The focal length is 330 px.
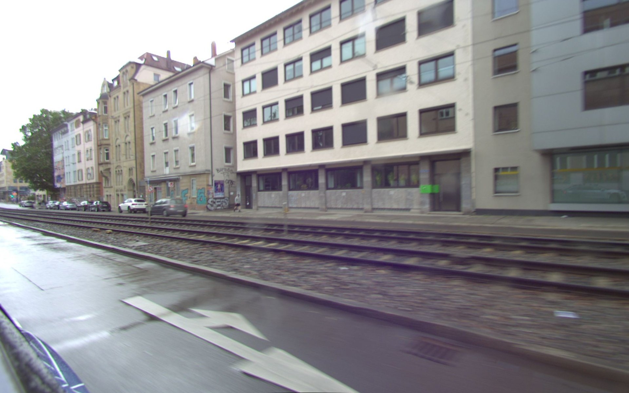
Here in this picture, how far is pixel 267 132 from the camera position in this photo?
29913 millimetres

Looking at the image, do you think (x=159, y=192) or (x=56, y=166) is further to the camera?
(x=56, y=166)

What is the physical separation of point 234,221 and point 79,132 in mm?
58565

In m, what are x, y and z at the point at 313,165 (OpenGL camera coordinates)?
(0.29, 2.33, -26.44)

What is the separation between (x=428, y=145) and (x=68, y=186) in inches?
2884

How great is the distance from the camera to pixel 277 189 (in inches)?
1314

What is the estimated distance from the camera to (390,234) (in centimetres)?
1027

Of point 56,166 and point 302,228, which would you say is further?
point 56,166

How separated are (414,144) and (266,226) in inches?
441

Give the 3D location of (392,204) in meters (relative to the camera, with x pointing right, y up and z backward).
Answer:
(5.53, -0.58, -21.88)

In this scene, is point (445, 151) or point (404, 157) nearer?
point (445, 151)

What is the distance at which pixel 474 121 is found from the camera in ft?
60.5

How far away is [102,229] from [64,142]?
68.0 metres

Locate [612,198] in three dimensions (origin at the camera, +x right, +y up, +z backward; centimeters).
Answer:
(1386, -13, -1497)

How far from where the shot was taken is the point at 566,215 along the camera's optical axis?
15897 millimetres

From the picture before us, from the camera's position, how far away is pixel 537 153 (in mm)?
16610

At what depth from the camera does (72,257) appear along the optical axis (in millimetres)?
8128

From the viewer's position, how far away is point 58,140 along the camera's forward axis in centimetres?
7607

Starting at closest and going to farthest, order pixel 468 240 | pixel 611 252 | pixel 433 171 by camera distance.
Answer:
pixel 611 252 < pixel 468 240 < pixel 433 171

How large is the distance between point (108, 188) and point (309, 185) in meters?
40.0

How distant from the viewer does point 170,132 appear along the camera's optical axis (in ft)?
125

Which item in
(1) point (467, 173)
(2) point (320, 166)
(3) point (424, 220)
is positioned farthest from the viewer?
(2) point (320, 166)

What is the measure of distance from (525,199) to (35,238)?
22.2 m
